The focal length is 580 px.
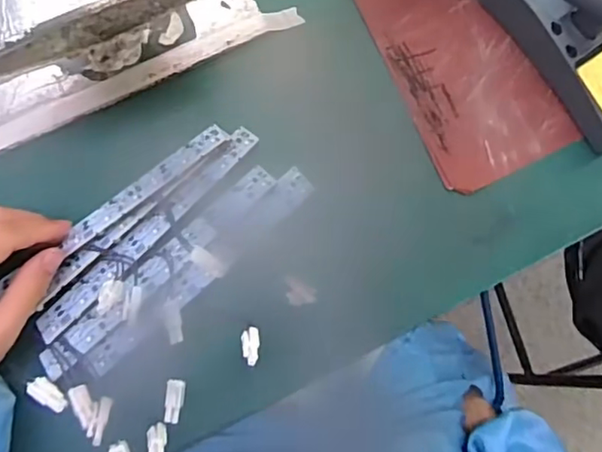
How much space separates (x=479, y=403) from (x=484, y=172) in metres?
0.353

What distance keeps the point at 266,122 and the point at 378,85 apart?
92 mm

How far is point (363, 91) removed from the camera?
44.0 cm

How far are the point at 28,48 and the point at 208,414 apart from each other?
268 millimetres

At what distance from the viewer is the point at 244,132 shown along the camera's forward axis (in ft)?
1.366

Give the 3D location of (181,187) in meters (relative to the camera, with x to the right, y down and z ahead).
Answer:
(-0.083, -0.028, 0.404)

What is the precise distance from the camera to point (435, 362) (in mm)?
670

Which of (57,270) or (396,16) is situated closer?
(57,270)

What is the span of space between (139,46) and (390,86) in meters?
0.193

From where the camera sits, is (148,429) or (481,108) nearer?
(148,429)

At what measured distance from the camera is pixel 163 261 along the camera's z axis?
40.5 cm

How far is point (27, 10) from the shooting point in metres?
0.260

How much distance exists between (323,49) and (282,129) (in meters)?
0.074

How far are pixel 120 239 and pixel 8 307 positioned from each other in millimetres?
78

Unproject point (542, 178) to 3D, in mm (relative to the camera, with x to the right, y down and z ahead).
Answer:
(185, -38, 446)

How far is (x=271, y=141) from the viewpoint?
1.389 ft

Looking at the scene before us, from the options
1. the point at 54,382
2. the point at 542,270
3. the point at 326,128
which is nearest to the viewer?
the point at 54,382

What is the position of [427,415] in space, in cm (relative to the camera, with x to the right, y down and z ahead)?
(13.3, 19.5, 64.9)

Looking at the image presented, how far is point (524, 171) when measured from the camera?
0.445m

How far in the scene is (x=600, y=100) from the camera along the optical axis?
43.2cm

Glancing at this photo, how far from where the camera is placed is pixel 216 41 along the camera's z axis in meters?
0.427

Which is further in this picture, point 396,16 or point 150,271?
point 396,16

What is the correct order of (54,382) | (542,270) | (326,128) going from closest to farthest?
(54,382)
(326,128)
(542,270)
